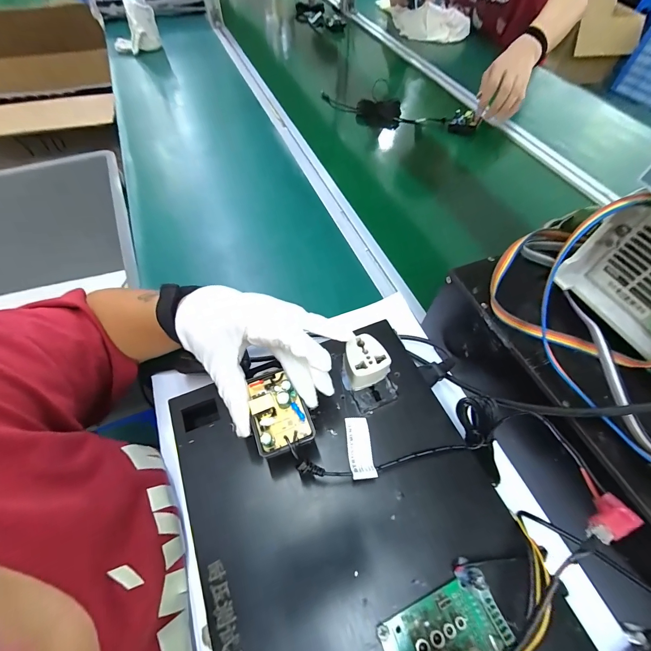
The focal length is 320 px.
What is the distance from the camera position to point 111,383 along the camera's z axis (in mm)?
326

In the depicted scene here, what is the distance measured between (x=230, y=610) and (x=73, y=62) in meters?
1.73

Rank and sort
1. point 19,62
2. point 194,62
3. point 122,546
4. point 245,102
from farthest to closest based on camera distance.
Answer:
point 19,62, point 194,62, point 245,102, point 122,546

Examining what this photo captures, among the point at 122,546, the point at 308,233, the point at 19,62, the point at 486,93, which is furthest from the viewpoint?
the point at 19,62

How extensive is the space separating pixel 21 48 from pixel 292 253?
4.656 feet

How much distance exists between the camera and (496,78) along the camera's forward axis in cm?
59.0

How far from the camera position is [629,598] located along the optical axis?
0.772 ft

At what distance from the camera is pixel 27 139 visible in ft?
2.84

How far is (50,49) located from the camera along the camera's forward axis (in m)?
1.13

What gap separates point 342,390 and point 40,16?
1.58 m

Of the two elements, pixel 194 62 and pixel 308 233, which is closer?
pixel 308 233

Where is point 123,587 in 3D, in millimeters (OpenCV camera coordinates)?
(-129, 167, 206)

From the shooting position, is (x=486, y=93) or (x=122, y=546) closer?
(x=122, y=546)

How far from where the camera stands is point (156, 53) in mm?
894

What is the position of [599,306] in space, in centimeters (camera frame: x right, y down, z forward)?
(23.1, -1.6, 27.2)

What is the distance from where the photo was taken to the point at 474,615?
213 mm

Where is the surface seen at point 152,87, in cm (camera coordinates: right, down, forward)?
(-39.8, -55.0, 74.4)

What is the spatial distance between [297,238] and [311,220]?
0.141 ft

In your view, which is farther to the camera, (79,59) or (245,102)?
(79,59)

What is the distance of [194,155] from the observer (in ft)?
2.11

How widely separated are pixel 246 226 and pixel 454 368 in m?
0.41

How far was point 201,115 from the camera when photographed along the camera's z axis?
2.274ft

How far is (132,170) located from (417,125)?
0.61m
